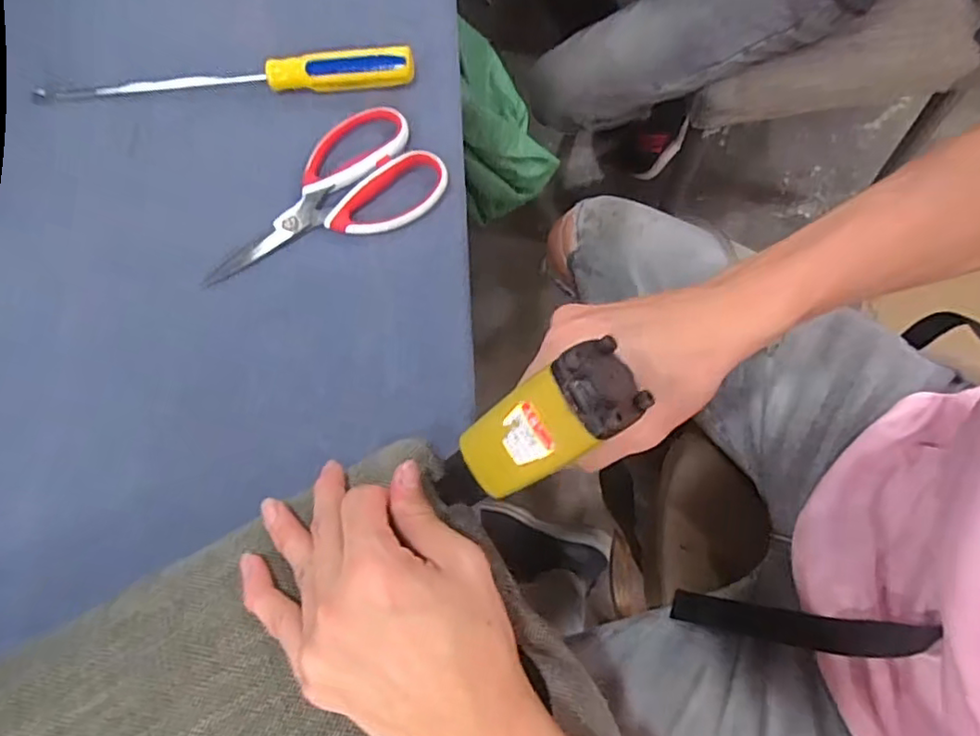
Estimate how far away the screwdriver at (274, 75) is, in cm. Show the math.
Edges: (33, 97), (414, 65)
True span across the line of sight ≈ 30.1 cm
Span in the image = √((414 − 33)² + (97 − 65)²) = 382 px
Focal length ≈ 610 px
Distance from the camera = focal length × true span / span in the image = 610 × 30.1 / 382 = 48.1 cm
